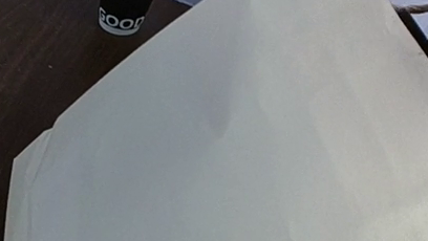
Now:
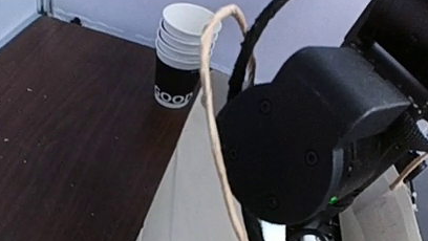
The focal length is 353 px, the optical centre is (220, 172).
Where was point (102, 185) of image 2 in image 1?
[29, 123]
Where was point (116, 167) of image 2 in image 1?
[48, 101]
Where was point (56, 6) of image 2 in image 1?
out of view
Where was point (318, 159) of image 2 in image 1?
moved
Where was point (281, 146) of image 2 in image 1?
moved
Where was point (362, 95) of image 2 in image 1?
moved
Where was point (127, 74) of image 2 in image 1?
out of view
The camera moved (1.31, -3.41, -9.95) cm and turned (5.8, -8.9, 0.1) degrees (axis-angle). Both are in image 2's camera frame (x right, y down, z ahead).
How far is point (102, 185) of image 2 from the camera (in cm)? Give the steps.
Same point in image 1: (29, 123)
Lens distortion: too large to triangulate
Depth ≈ 46.5 cm
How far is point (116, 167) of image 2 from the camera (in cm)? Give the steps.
Same point in image 1: (48, 101)
Lens distortion: too large to triangulate
Depth ≈ 48.9 cm
